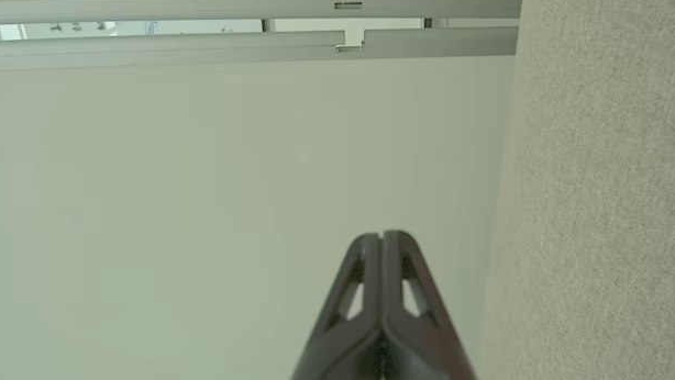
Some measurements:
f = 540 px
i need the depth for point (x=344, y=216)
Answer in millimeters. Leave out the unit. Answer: 836
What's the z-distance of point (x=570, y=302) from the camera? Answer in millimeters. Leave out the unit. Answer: 291
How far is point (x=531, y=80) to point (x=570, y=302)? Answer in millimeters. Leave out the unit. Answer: 151
